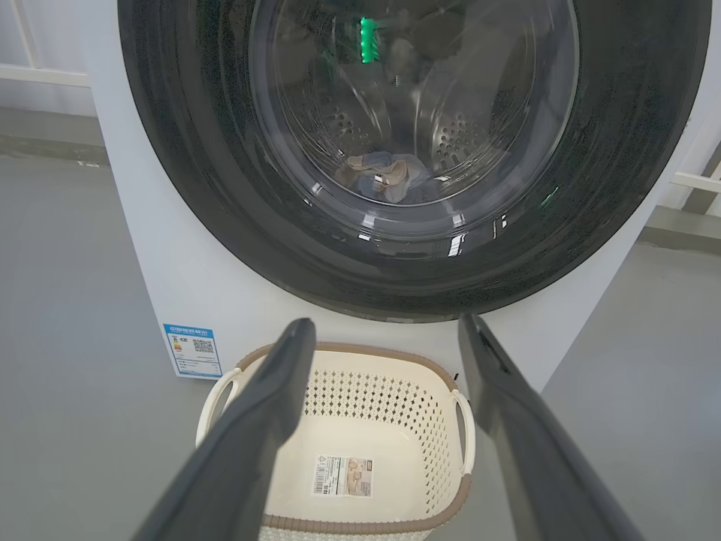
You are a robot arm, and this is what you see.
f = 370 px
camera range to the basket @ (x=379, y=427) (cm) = 54.1
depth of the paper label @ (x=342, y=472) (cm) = 48.1
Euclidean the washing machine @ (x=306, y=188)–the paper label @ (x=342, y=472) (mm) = 370
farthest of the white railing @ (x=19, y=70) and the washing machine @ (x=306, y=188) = white railing
